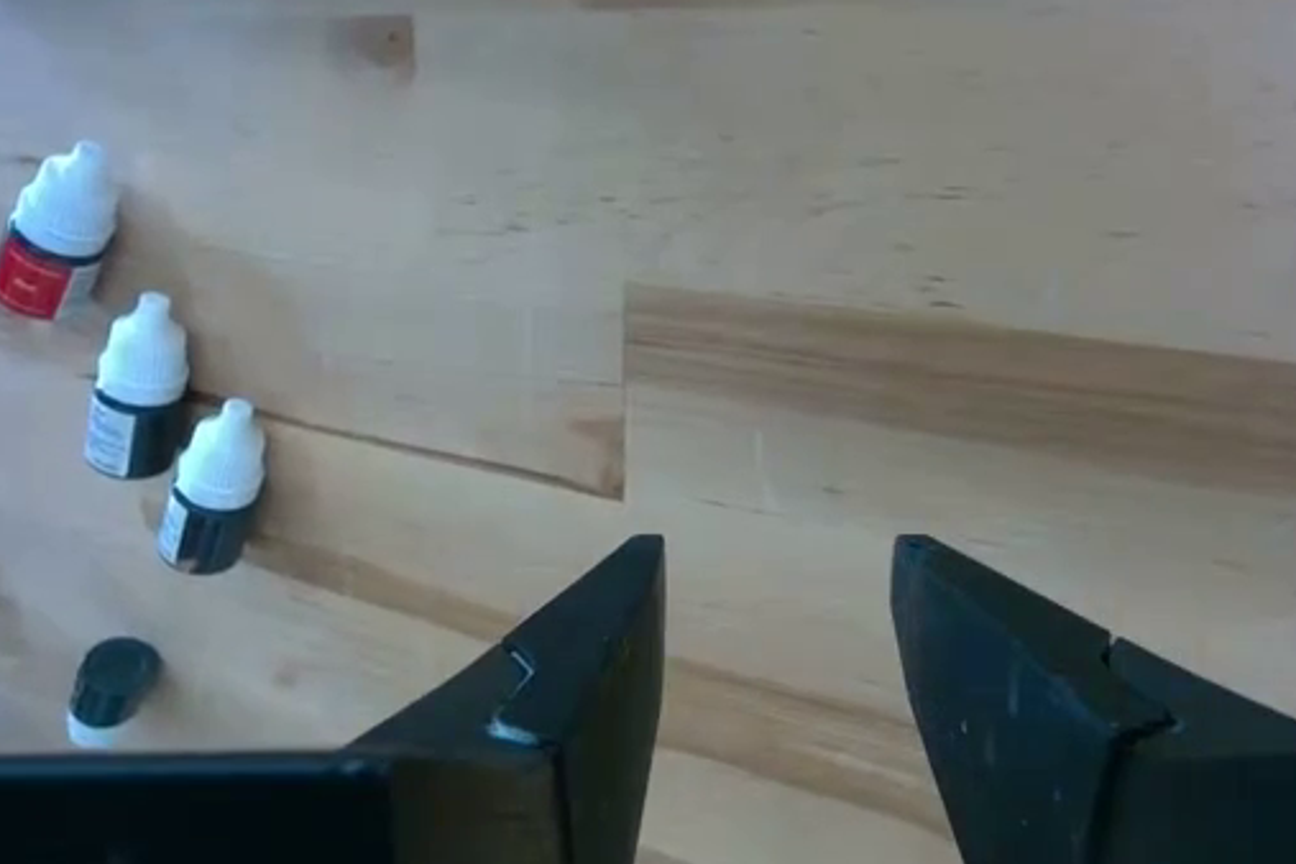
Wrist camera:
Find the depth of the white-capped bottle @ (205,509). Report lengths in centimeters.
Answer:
19.4cm
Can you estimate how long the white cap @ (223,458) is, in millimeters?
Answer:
25mm
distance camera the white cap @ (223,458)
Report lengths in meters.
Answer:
0.191m
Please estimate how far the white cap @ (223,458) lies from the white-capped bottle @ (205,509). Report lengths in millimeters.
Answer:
14mm
